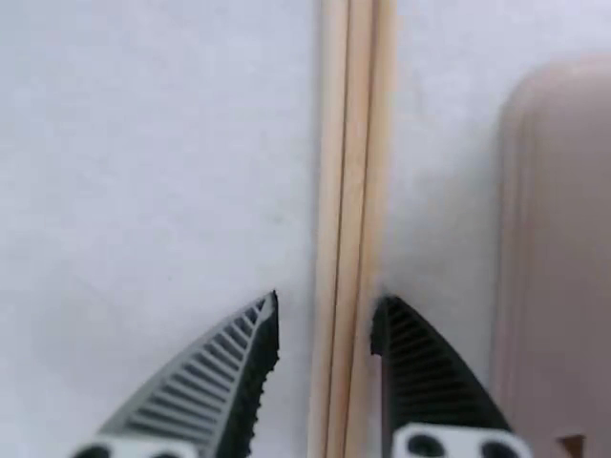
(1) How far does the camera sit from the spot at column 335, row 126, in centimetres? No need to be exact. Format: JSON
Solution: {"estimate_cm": 11}
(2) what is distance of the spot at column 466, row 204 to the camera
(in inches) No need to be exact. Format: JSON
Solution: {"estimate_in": 5}
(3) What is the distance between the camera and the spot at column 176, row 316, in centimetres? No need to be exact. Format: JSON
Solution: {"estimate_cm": 13}
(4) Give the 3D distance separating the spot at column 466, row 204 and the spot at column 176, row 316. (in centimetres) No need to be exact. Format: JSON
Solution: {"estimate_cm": 9}
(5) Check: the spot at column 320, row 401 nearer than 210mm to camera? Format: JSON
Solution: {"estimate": true}
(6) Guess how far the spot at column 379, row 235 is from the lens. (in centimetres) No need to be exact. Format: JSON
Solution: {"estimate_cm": 12}
